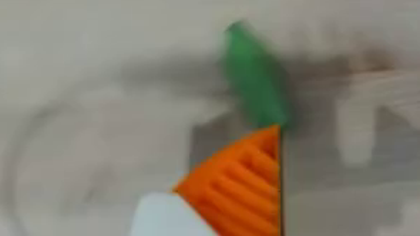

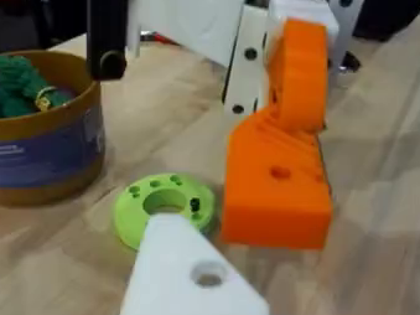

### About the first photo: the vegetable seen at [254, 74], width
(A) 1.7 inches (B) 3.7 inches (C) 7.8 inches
A

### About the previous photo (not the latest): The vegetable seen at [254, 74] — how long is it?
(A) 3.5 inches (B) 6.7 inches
A

